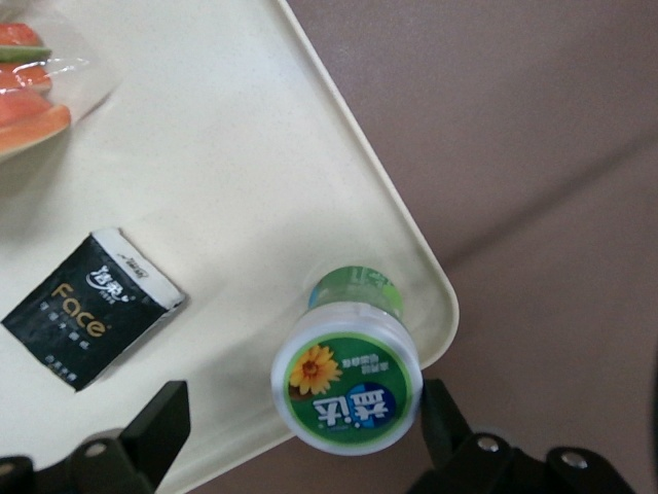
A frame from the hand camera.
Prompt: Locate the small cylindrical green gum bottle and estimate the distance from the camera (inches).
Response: (346, 383), 5.4 in

